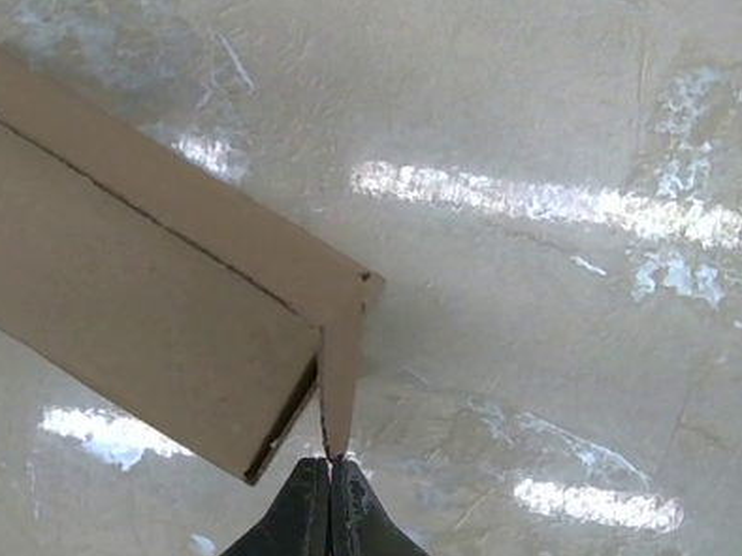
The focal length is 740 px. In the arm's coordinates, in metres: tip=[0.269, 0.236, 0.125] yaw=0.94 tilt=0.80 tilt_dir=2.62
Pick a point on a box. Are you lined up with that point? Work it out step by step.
Box: pixel (194, 308)
Where the gripper would land if lowered straight down: (369, 410)
Offset right in the picture ≈ -0.033 m
Offset up in the picture ≈ 0.034 m
Picture right, in the arm's axes = (cos(yaw), sin(yaw)) = (cos(0.94), sin(0.94)) = (0.590, 0.808)
Picture up, in the arm's axes = (-sin(yaw), cos(yaw)) = (-0.808, 0.590)
Move = offset right × picture right + offset up × picture up = -0.033 × (0.590, 0.808) + 0.034 × (-0.808, 0.590) = (-0.047, -0.007) m
New position = tip + move = (0.269, 0.236) + (-0.047, -0.007) = (0.222, 0.229) m
Distance to move = √((-0.047)² + (-0.007)²) = 0.048 m
Lined up (within 0.02 m)? 0.048 ≥ 0.02, so no
